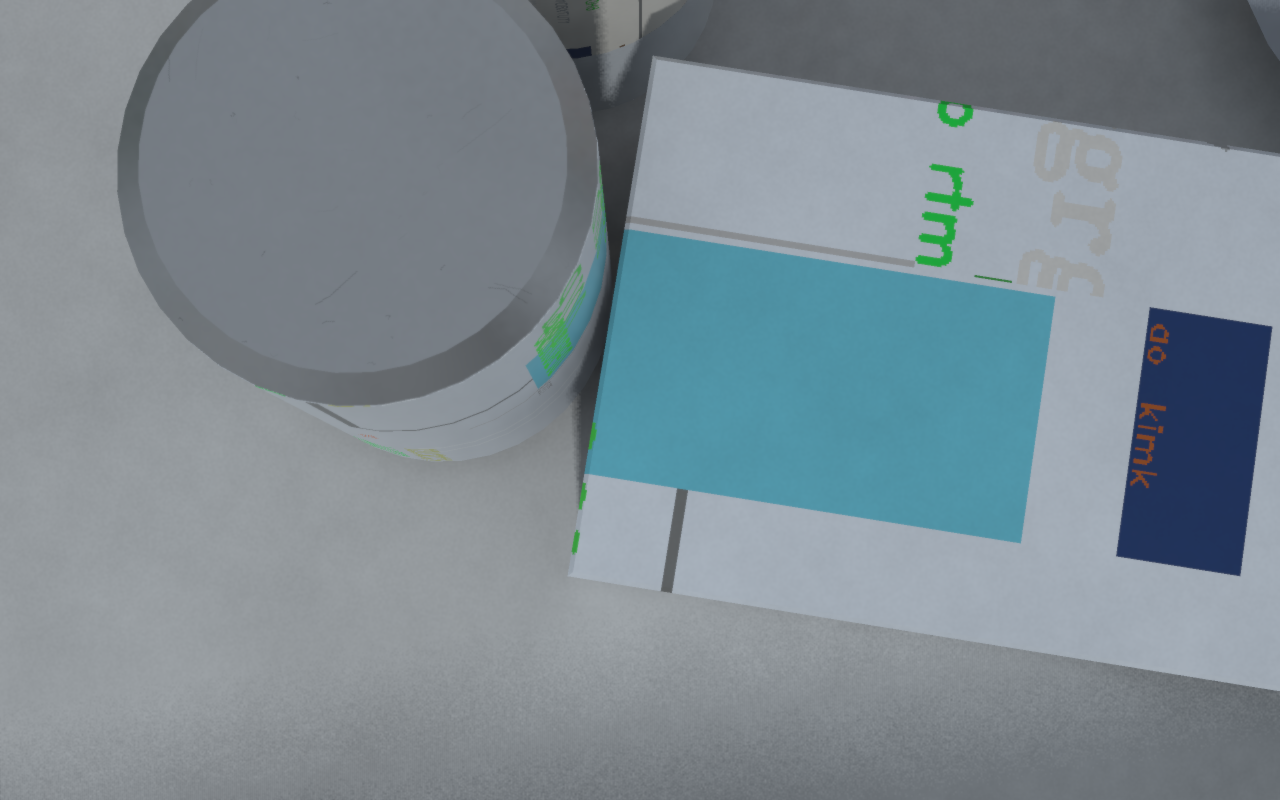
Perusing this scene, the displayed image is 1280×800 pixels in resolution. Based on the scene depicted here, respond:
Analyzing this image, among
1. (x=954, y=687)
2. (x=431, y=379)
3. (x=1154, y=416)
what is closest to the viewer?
(x=431, y=379)

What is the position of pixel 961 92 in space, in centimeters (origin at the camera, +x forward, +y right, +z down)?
(37.8, 6.5, -6.2)

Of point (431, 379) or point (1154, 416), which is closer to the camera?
point (431, 379)

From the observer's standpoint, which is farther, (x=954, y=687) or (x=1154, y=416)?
(x=954, y=687)

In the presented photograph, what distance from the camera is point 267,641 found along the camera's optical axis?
1.207 feet

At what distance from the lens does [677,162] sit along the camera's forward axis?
1.025 feet

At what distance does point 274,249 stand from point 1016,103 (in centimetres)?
18.2

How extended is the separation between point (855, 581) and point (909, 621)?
1.1cm

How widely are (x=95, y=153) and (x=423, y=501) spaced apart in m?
0.097

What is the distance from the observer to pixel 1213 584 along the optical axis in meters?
0.305

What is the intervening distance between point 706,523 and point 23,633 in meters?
0.148

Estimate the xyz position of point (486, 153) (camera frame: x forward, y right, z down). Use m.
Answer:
(0.253, -0.021, -0.033)

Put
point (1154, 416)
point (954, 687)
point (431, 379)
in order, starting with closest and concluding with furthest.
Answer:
point (431, 379) → point (1154, 416) → point (954, 687)

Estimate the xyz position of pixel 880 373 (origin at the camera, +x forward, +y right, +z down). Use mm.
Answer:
(309, 40, -4)

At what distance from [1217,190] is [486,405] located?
0.416 ft

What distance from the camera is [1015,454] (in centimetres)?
30.7

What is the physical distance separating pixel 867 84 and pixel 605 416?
11.0cm

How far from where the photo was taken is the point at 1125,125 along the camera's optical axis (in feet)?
1.239

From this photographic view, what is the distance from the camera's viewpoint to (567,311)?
27.4 cm

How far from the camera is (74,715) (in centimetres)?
36.7

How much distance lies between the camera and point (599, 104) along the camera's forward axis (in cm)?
37.3

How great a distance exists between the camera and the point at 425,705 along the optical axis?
36.7 cm
